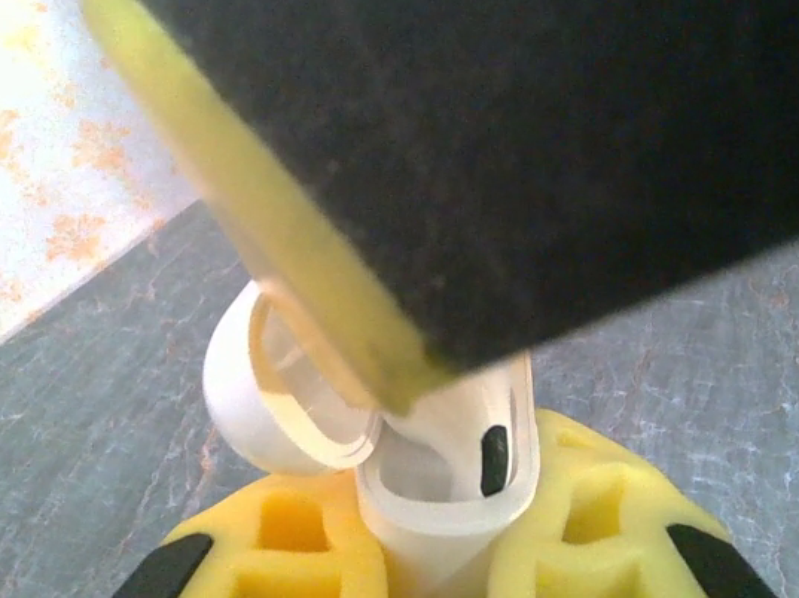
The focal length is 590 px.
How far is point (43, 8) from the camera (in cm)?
49.1
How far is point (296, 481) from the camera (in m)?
0.067
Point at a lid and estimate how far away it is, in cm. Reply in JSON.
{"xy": [277, 411], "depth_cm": 5.4}
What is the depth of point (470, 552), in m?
0.059
